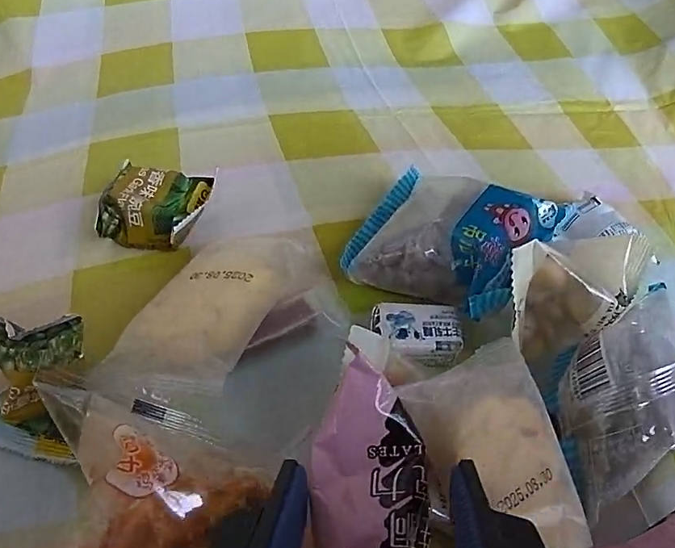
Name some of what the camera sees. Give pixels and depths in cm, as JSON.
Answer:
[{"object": "lilac chocolate packet", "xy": [377, 504], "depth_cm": 11.1}, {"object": "yellow-and-white checked cloth", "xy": [377, 58], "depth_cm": 36.8}]

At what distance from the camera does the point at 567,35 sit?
1.322 feet

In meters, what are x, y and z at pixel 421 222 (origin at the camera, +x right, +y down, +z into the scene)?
(0.033, -0.021, 0.196)

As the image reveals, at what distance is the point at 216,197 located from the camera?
246mm

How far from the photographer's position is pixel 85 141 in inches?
10.87

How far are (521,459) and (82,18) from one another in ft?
1.40

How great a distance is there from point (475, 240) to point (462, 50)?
283 mm

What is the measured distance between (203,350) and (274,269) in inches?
1.77

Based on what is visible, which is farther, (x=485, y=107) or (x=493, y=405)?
(x=485, y=107)

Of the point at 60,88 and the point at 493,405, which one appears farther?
the point at 60,88

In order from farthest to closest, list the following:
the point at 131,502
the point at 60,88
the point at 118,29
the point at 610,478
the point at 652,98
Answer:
the point at 652,98, the point at 118,29, the point at 60,88, the point at 610,478, the point at 131,502

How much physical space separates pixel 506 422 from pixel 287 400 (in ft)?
0.25

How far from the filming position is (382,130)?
30.5 cm

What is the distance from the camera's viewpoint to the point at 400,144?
29.6 centimetres

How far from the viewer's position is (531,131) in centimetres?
33.1

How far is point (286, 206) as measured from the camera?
245 mm

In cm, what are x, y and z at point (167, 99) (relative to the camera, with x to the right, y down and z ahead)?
(-11.4, -12.0, 30.9)

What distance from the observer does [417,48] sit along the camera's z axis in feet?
1.26
